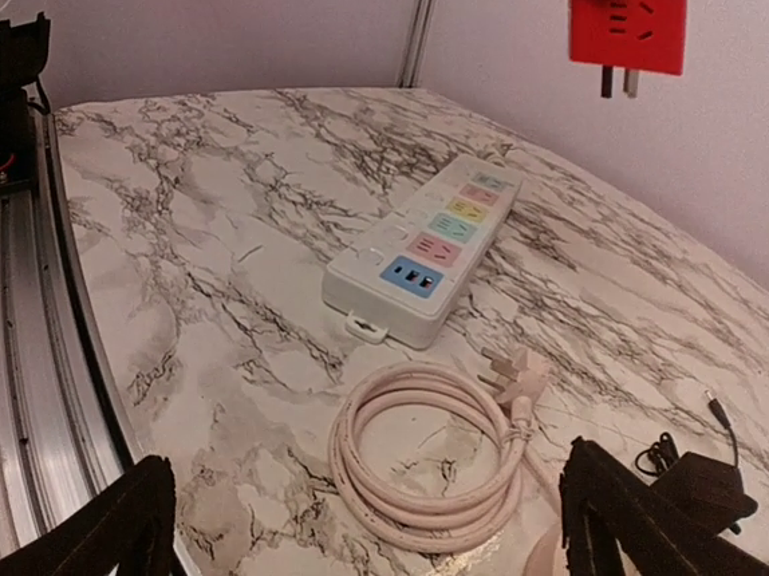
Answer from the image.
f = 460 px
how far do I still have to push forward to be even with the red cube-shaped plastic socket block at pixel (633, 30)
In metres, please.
0.138

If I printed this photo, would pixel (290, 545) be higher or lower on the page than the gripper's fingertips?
lower

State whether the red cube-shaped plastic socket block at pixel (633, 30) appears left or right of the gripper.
right

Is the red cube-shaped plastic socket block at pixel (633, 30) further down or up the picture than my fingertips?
up

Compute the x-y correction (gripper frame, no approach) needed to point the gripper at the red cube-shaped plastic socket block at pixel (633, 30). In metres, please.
right: 0.127, up: 0.105

